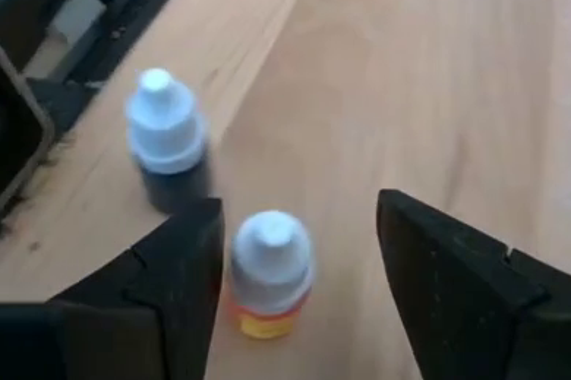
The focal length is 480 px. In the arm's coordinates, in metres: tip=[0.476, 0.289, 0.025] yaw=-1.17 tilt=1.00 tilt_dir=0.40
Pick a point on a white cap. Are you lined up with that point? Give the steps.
White cap: pixel (164, 119)
Where the gripper would land, going straight down: (295, 246)
Offset right in the picture ≈ -0.030 m
Offset up in the picture ≈ 0.011 m
Picture right, in the arm's axes = (cos(yaw), sin(yaw)) = (cos(-1.17), sin(-1.17)) = (0.390, -0.921)
Picture up, in the arm's axes = (-sin(yaw), cos(yaw)) = (0.921, 0.390)
Move = offset right · picture right + offset up · picture up = -0.030 · (0.390, -0.921) + 0.011 · (0.921, 0.390) = (-0.002, 0.032) m
New position = tip + move = (0.476, 0.289) + (-0.002, 0.032) = (0.474, 0.321) m
Length of the move = √((-0.002)² + 0.032²) = 0.032 m
Lined up (within 0.02 m)? 0.032 ≥ 0.02, so no
